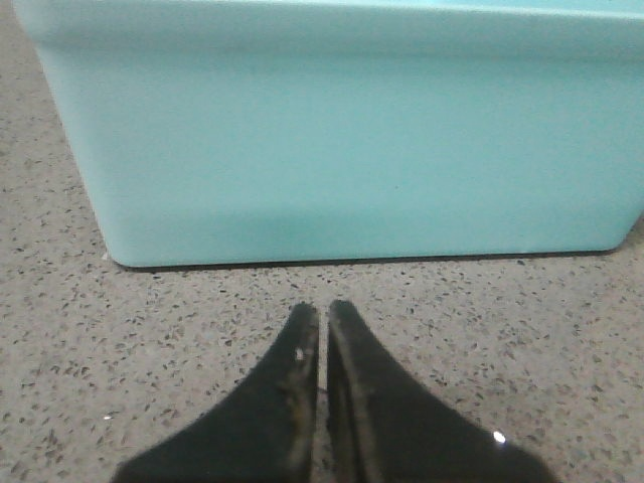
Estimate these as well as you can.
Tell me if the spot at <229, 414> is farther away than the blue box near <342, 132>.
no
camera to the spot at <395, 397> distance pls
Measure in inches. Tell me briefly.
The spot at <395, 397> lies at roughly 2.8 inches from the camera.
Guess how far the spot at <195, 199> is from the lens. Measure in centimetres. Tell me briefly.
The spot at <195, 199> has a depth from the camera of 17.0 centimetres.
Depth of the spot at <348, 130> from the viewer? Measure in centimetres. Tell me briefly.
Seen from the camera, the spot at <348, 130> lies at a depth of 16.2 centimetres.
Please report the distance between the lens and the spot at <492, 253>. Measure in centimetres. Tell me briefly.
The z-distance from the camera to the spot at <492, 253> is 21.4 centimetres.
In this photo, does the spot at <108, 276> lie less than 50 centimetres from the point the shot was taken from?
yes
